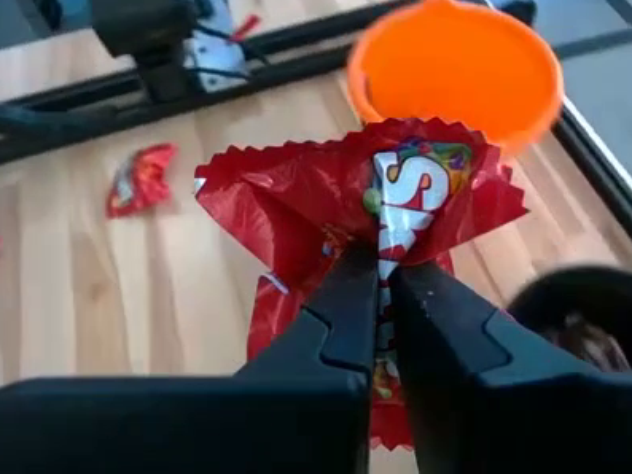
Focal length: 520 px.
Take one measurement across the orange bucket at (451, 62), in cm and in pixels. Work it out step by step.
Real span: about 16.7 cm
Edge pixels: (355, 46), (563, 94)
Apparent span = sqrt((563 - 355)^2 + (94 - 46)^2) = 213 px
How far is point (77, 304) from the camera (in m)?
0.453
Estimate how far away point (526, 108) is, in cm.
43.2
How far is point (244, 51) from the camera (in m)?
0.595
